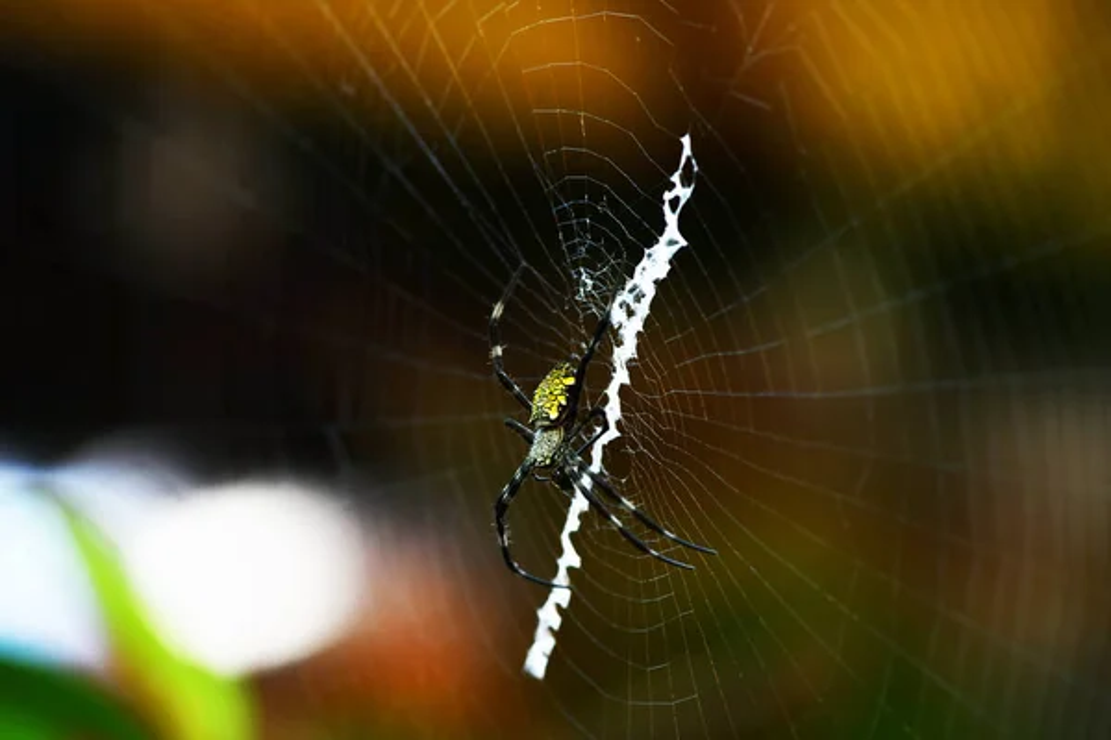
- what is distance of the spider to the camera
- 27.2 cm
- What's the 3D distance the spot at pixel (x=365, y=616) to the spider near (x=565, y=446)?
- 5.4 cm
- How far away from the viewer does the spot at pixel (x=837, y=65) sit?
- 21.1 cm
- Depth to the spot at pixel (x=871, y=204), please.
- 22.2 cm
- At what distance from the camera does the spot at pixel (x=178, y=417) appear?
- 30.5 cm
